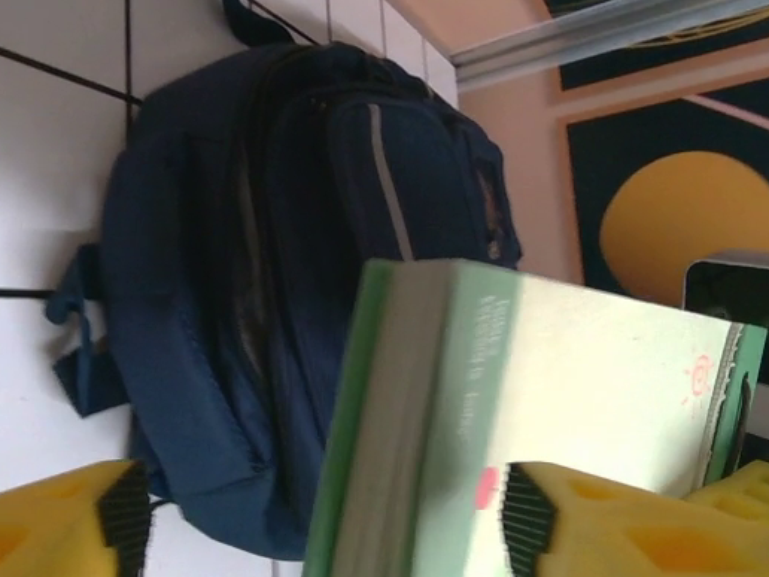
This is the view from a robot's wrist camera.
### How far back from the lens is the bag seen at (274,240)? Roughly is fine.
0.26 m

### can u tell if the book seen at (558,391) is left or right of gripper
Right

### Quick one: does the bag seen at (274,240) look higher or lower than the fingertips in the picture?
Higher

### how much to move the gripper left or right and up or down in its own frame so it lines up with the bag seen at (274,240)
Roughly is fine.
0.02 m to the left / 0.03 m down

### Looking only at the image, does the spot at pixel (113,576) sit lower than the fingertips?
Yes

